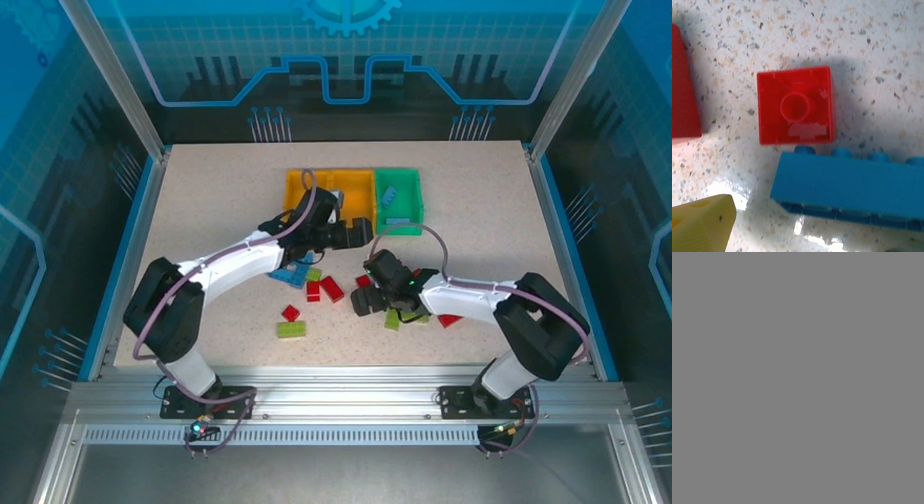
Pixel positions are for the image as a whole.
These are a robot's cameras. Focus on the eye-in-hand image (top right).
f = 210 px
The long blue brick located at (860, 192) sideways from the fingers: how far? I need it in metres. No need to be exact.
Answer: right by 0.01 m
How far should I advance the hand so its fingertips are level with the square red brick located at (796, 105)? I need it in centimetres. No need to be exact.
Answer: 2 cm
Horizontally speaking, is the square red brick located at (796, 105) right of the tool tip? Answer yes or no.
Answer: no
